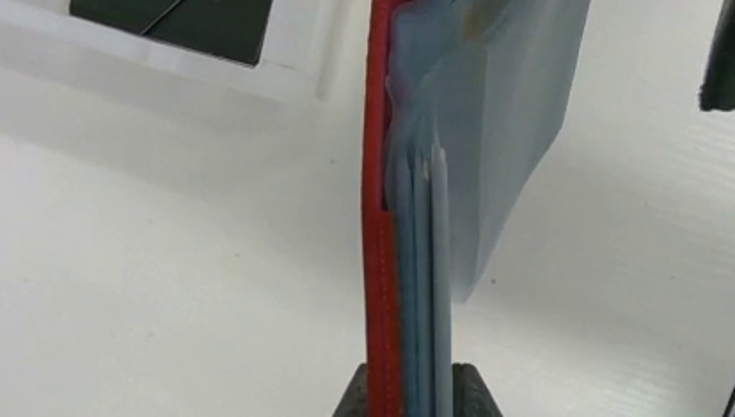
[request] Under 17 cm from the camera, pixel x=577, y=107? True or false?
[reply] false
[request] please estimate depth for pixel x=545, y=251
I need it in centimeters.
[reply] 36.0 cm
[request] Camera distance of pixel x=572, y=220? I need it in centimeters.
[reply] 35.5 cm
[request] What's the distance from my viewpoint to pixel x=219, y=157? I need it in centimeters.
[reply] 40.9 cm
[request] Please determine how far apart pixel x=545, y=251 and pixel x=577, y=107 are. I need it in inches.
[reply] 2.7 in
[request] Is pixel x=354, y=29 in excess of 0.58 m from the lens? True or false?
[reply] false
